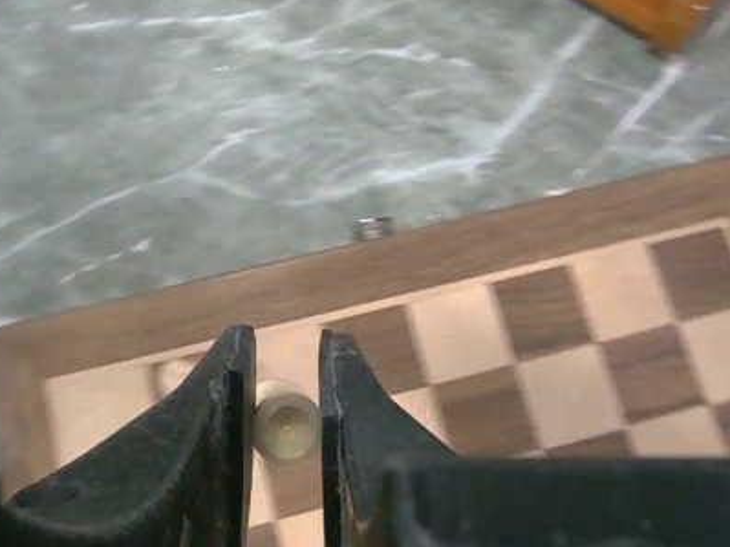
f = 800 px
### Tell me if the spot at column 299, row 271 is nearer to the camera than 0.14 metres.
Nope

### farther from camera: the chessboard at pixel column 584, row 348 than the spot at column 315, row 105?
Nope

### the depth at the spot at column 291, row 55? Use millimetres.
The depth is 330 millimetres.

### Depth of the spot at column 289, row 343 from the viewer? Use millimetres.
Estimated at 275 millimetres.

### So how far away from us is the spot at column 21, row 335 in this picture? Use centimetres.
Depth: 26.7 centimetres.

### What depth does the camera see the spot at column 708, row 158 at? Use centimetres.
Roughly 33.5 centimetres from the viewpoint.

